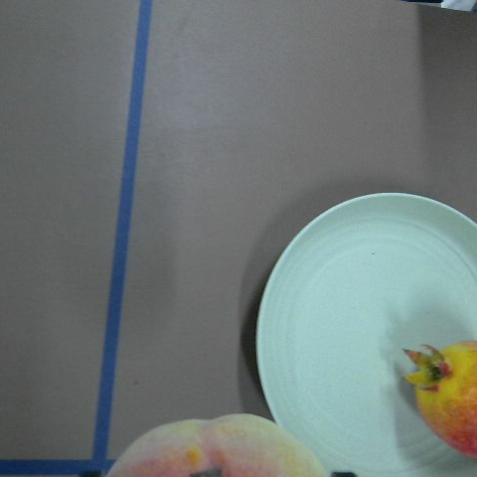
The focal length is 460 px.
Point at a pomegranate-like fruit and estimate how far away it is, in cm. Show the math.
Position in the image: (459, 397)
Endpoints: (449, 345), (449, 445)
Size in the image = 445 − 345 = 100 px
Real size ≈ 7.1 cm
Depth = focal length × real size ÷ size in the image = 460 × 7.1 ÷ 100 = 32.7 cm
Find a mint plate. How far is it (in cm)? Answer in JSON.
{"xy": [346, 328], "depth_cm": 35.5}
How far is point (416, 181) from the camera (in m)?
0.394
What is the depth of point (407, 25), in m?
0.420
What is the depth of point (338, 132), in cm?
38.9
